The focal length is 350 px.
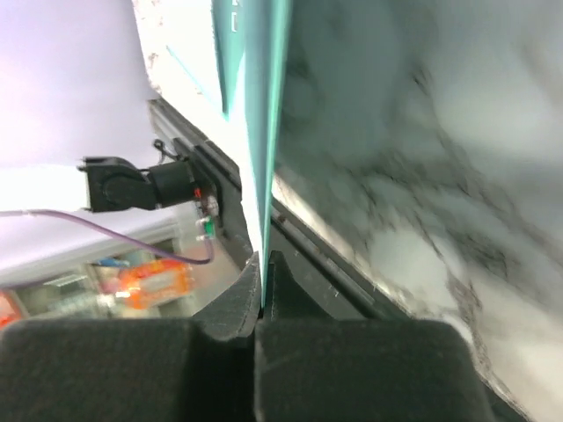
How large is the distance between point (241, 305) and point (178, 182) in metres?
0.429

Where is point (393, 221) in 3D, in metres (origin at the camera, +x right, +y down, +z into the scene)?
(0.059, 0.004, 0.186)

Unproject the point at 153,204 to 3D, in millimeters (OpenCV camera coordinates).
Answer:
(-178, -12, 469)

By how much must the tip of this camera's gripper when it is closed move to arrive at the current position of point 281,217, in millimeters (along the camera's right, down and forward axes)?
(4, -16, 154)

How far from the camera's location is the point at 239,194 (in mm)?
373

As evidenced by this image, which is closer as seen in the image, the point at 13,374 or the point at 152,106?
the point at 13,374

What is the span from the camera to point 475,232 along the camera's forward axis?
0.146m

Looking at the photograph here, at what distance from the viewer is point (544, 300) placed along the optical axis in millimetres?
129

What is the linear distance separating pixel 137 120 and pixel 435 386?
779mm

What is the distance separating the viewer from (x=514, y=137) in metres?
0.123

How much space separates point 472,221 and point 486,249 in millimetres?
13

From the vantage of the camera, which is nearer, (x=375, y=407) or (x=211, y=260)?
(x=375, y=407)

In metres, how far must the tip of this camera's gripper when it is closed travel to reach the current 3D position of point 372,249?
0.084

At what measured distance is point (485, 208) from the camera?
0.140 m

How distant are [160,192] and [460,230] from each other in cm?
40.8

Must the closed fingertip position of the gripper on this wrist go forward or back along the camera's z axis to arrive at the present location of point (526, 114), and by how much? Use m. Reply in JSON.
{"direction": "back", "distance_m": 0.031}

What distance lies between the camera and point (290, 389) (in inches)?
1.17

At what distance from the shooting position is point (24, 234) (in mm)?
693

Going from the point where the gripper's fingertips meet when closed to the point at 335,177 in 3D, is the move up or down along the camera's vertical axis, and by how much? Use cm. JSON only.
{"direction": "up", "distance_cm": 4.2}

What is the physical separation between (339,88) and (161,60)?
421 mm

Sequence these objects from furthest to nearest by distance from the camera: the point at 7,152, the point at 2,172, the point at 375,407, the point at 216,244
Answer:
the point at 7,152 → the point at 216,244 → the point at 2,172 → the point at 375,407

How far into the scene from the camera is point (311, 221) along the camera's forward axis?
0.853 ft

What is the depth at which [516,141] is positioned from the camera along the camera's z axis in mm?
123

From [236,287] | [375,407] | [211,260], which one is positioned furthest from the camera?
[211,260]

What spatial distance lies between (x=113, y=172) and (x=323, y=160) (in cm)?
32.1

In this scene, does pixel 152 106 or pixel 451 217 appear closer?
pixel 451 217

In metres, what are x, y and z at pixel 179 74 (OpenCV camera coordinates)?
(-0.139, -0.184, 0.456)
